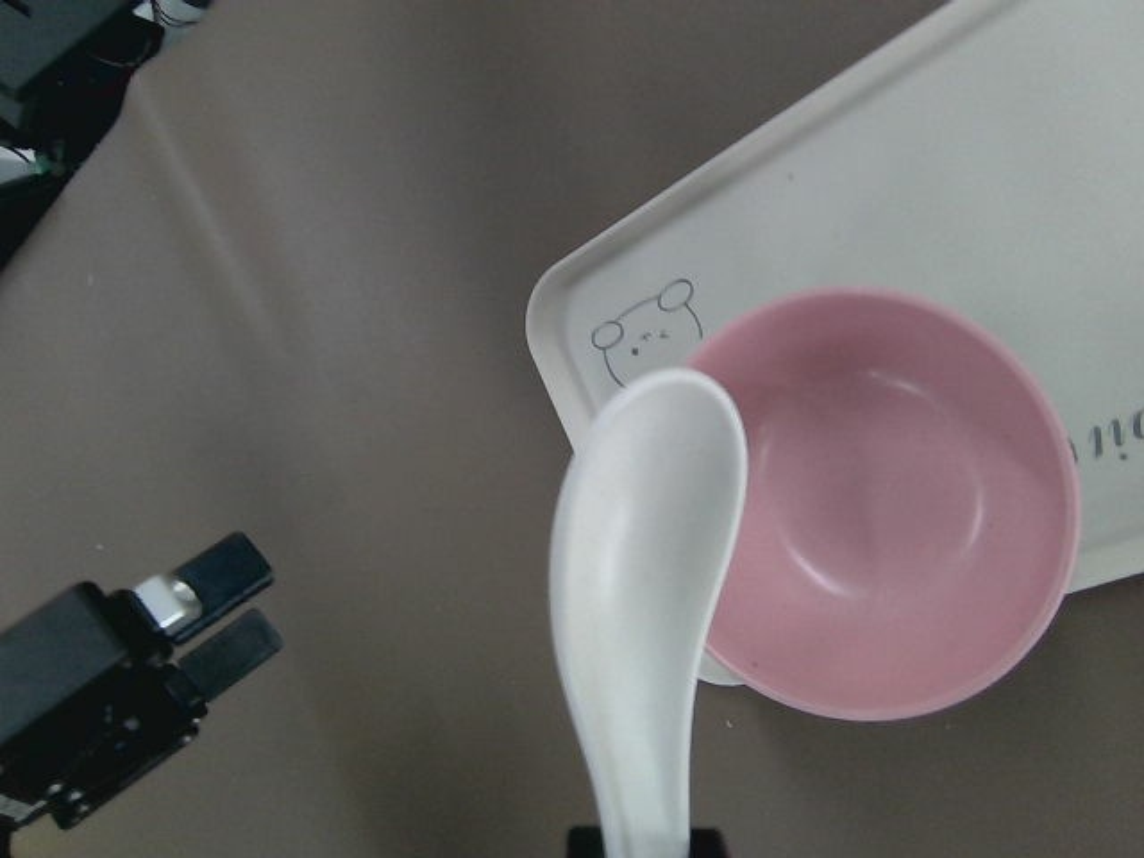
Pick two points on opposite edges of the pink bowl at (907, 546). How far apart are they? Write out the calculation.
True size ≈ 13.4 cm
Edges: (876, 291), (902, 715)
Size in pixels = √((902 − 876)² + (715 − 291)²) = 425 px
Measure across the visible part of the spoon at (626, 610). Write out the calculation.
True size ≈ 3.1 cm
Edges: (551, 598), (708, 623)
Size in pixels = √((708 − 551)² + (623 − 598)²) = 159 px
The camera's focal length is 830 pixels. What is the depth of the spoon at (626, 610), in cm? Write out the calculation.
Depth = focal length × true size ÷ size in pixels = 830 × 3.1 ÷ 159 = 16.2 cm
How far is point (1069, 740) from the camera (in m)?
0.327
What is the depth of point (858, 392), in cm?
29.5
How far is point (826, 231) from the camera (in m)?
0.352
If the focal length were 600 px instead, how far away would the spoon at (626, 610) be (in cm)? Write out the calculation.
Depth = focal length × true size ÷ size in pixels = 600 × 3.1 ÷ 159 = 11.7 cm
